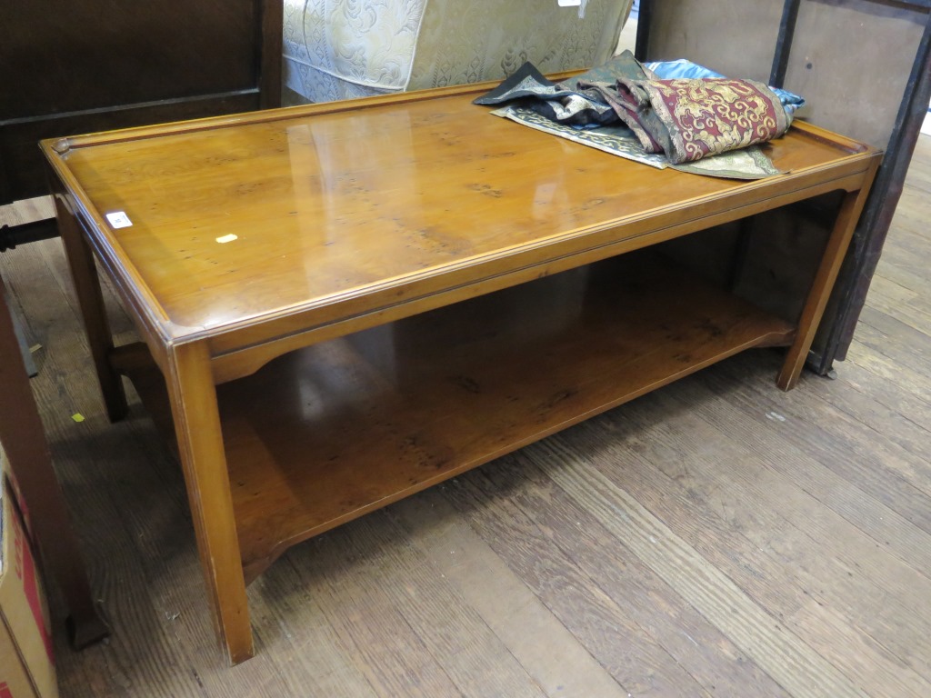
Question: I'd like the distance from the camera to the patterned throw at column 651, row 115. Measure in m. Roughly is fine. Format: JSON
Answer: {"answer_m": 1.8}

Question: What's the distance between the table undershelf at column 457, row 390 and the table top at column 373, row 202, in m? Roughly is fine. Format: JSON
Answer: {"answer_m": 0.4}

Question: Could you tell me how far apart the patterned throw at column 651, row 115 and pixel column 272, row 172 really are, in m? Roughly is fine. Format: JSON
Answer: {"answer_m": 0.6}

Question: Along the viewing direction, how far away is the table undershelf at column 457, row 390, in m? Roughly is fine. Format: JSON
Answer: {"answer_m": 1.8}

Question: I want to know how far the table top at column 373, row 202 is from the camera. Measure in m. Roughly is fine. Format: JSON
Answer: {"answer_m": 1.6}

